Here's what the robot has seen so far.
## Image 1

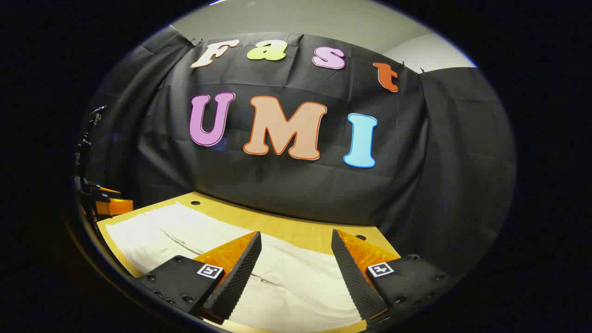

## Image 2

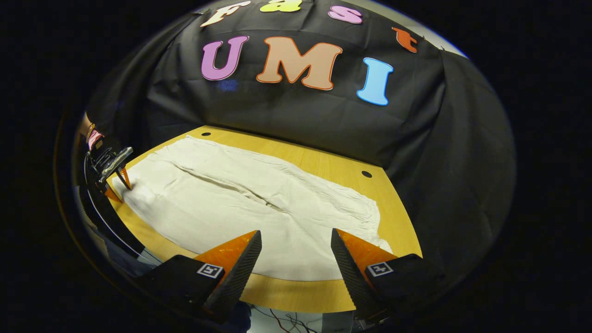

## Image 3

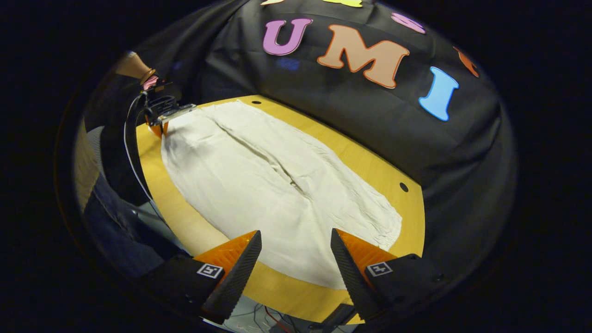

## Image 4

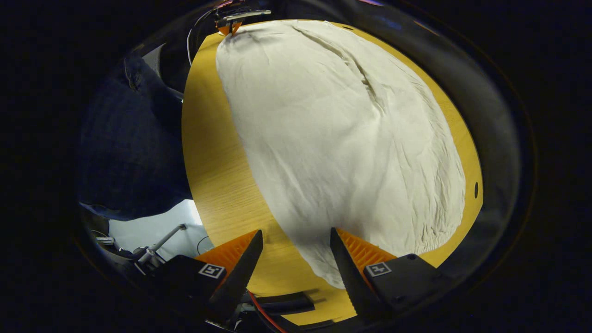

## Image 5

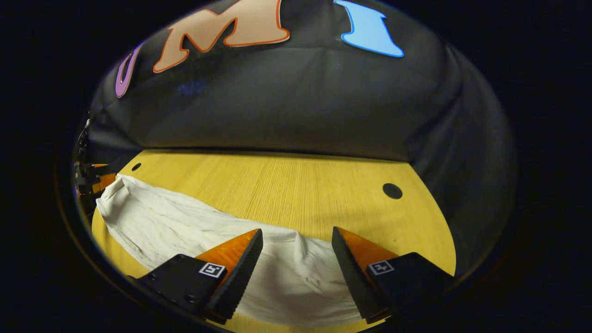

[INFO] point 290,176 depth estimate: 327mm
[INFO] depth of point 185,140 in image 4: 143mm
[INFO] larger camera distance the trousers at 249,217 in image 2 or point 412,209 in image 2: Point 412,209 in image 2
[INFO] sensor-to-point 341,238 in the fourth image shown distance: 108mm
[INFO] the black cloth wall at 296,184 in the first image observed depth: 633mm
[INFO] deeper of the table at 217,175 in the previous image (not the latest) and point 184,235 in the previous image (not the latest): Point 184,235 in the previous image (not the latest)
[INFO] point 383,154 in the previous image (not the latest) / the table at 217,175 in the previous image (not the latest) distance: 178mm
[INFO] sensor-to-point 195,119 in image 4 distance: 149mm
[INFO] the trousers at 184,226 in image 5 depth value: 168mm
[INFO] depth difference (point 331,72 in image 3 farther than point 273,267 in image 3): 289mm
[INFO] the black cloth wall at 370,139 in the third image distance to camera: 596mm
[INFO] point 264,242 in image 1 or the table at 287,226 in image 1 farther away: The table at 287,226 in image 1
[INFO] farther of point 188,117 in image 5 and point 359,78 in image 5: Point 188,117 in image 5
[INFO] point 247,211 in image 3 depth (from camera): 250mm
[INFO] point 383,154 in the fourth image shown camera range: 141mm
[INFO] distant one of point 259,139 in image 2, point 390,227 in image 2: Point 259,139 in image 2
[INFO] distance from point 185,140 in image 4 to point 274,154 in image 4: 120mm
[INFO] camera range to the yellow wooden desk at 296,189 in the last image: 295mm
